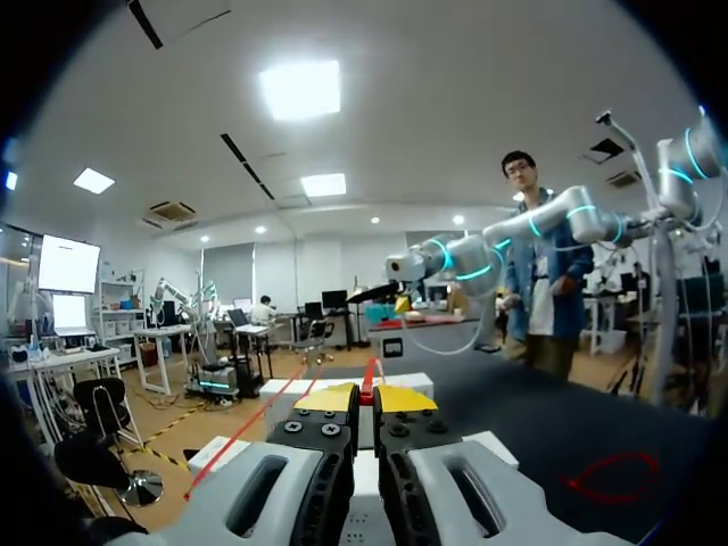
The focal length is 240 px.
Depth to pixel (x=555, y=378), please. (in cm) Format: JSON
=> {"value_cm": 45.5}
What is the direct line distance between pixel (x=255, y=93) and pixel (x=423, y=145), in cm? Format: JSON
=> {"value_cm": 188.3}
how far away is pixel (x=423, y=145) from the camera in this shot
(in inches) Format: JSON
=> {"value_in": 94.9}
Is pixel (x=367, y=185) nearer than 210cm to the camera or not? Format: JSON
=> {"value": false}
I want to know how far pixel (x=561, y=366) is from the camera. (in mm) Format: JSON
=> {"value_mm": 779}
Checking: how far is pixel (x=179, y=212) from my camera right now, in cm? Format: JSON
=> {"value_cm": 297.8}
